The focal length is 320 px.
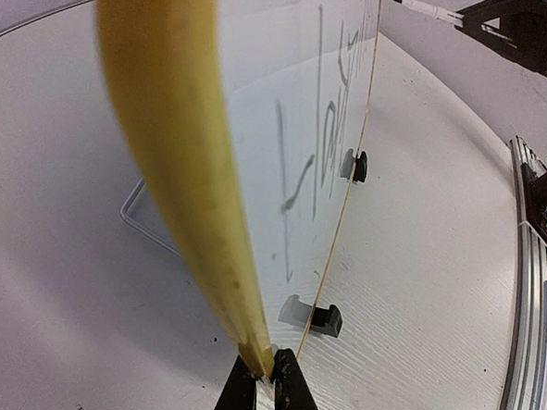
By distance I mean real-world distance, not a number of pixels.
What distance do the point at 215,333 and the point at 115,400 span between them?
3.09 inches

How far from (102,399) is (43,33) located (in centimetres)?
38.1

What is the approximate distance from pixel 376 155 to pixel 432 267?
13.9 cm

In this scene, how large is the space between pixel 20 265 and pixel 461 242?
16.80 inches

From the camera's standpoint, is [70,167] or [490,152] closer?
[70,167]

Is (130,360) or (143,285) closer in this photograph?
(130,360)

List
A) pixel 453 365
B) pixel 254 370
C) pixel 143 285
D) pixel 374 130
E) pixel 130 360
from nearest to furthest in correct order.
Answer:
pixel 254 370, pixel 130 360, pixel 143 285, pixel 453 365, pixel 374 130

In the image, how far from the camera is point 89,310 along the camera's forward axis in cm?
16.7

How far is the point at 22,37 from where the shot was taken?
9.90 inches

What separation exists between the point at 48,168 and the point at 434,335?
1.176 feet

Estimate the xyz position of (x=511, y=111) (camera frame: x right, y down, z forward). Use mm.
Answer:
(542, -209, 554)

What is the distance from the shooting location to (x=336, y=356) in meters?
0.21

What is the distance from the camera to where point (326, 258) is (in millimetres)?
254

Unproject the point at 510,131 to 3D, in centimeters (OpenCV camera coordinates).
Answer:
(55.6, -16.8, 58.1)

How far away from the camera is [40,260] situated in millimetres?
167

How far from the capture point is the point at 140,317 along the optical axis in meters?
0.18

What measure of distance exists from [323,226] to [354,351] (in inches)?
4.17

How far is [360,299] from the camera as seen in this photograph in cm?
24.2

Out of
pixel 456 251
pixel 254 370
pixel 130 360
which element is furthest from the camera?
pixel 456 251

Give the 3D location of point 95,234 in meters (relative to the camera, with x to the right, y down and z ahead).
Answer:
(-0.122, 0.021, 0.193)

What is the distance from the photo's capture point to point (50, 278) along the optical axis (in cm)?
16.6

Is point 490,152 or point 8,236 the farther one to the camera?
point 490,152

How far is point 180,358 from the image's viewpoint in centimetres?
17.4
